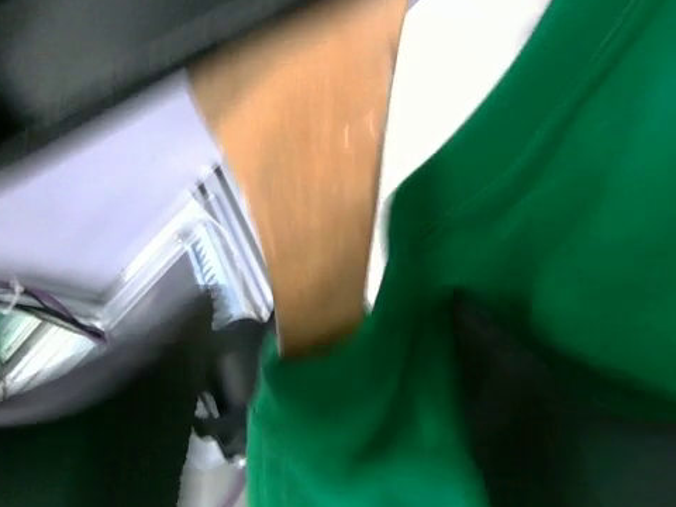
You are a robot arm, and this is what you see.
Question: Left of the end effector or right of it, where's the t-shirt at column 603, row 200?
Answer: Right.

